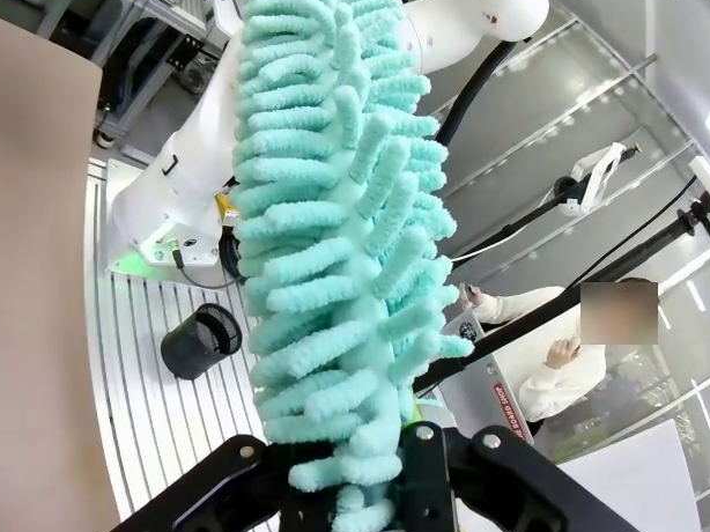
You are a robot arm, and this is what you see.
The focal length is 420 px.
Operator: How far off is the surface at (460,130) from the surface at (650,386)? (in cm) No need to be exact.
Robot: ~186 cm
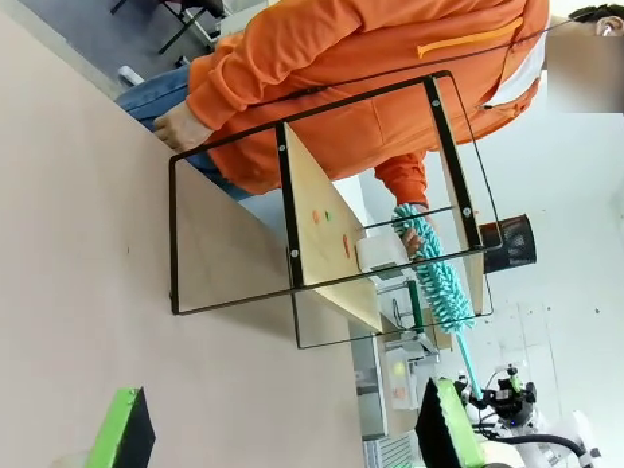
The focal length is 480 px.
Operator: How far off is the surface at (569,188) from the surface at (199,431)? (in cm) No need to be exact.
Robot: ~391 cm
